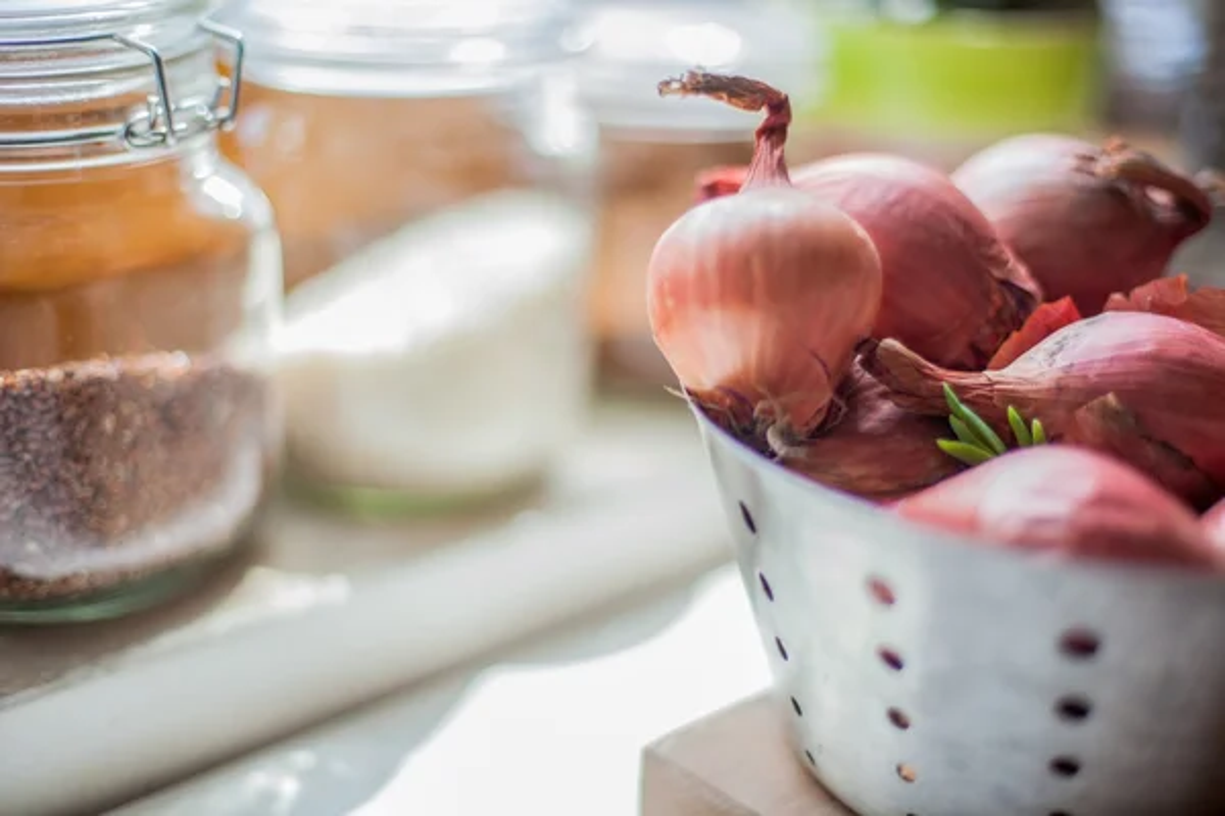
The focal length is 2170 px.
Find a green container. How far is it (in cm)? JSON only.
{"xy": [960, 74], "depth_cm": 95.5}
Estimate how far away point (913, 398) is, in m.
0.568
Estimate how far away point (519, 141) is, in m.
0.859
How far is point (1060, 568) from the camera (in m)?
0.508
